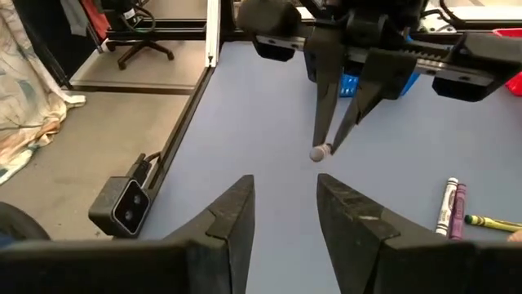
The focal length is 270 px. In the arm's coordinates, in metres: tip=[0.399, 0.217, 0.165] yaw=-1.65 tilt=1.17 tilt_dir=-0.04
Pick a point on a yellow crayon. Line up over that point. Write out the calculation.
Yellow crayon: pixel (477, 220)
Spot straight below the gripper: below the picture
Gap right in the picture ≈ 0.194 m
Gap up in the picture ≈ 0.074 m
Picture right, in the arm's axes = (cos(yaw), sin(yaw)) = (cos(-1.65), sin(-1.65)) = (-0.079, -0.997)
Picture up, in the arm's axes = (-sin(yaw), cos(yaw)) = (0.997, -0.079)
Move = gap right × picture right + gap up × picture up = 0.194 × (-0.079, -0.997) + 0.074 × (0.997, -0.079) = (0.058, -0.199) m
Goal = tip + move = (0.399, 0.217) + (0.058, -0.199) = (0.457, 0.018) m
Distance to move = √(0.058² + (-0.199)²) = 0.207 m
Lined up already (within 0.02 m)? 0.207 ≥ 0.02, so no
